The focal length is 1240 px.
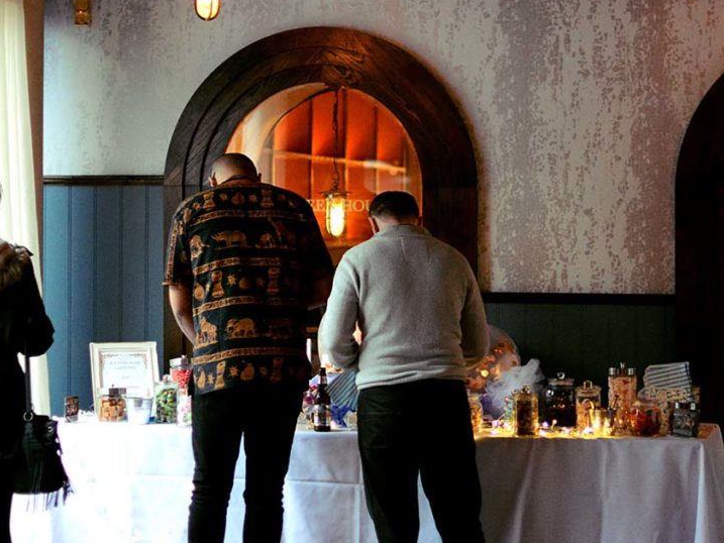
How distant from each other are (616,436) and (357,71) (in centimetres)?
245

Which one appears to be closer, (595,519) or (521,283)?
(595,519)

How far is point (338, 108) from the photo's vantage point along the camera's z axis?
28.8 ft

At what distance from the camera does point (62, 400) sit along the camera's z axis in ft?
20.8

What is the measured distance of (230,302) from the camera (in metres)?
4.16

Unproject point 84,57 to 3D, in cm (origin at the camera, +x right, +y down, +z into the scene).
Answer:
(-143, -111, 640)

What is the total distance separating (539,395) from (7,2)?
3.11m

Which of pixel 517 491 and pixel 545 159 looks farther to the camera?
pixel 545 159

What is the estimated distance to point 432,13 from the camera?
20.1 ft

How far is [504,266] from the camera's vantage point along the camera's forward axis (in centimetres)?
607

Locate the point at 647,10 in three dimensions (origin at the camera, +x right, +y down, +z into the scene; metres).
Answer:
(1.39, -1.27, 5.98)

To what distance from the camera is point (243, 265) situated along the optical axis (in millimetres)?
4169

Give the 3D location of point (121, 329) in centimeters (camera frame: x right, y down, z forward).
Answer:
(-123, 30, 636)

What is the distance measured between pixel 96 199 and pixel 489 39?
2156 mm

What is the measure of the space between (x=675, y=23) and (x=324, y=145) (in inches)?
132

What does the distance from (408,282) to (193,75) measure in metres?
2.61

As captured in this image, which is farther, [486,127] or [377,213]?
[486,127]

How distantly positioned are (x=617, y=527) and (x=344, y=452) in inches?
40.9

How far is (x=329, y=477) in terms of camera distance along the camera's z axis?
4622 millimetres

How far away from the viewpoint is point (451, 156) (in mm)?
6066

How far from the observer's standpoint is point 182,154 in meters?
6.27
